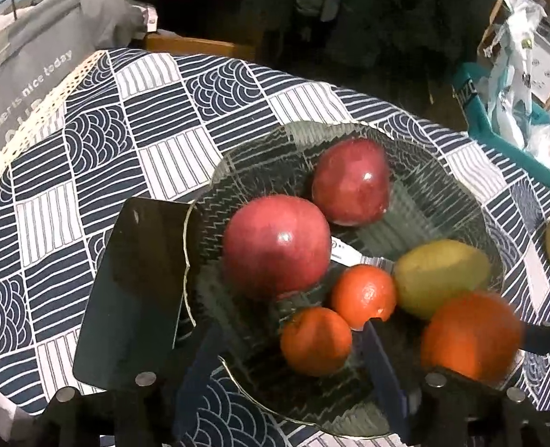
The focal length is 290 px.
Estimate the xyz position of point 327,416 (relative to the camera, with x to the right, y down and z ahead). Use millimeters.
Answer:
(34, 129, 162)

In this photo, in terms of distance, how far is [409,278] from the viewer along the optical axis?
0.604ft

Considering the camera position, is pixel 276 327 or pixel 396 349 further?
pixel 276 327

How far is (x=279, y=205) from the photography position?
17.2 centimetres

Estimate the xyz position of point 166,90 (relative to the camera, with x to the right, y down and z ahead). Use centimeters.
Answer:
(-12.3, -15.2, 29.2)

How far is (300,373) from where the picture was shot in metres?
0.177

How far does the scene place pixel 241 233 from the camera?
0.170 metres

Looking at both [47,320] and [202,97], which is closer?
[47,320]

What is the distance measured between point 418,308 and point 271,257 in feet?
0.367

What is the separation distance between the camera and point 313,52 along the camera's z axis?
527 mm

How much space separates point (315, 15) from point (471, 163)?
37.2 cm

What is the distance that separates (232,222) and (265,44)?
24.14 inches

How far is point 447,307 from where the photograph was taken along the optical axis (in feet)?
0.439

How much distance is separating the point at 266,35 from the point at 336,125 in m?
0.484

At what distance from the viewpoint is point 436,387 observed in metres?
0.064

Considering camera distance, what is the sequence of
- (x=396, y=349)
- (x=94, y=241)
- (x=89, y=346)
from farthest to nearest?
1. (x=94, y=241)
2. (x=89, y=346)
3. (x=396, y=349)

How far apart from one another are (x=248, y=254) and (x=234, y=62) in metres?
0.250

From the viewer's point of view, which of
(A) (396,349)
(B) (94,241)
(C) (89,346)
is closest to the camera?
(A) (396,349)

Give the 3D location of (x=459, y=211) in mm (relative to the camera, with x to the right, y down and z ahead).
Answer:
(167, -14, 228)

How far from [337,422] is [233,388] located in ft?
0.244

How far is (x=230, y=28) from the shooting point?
61.3cm

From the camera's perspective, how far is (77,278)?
196 millimetres

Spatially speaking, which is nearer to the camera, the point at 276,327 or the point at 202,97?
the point at 276,327
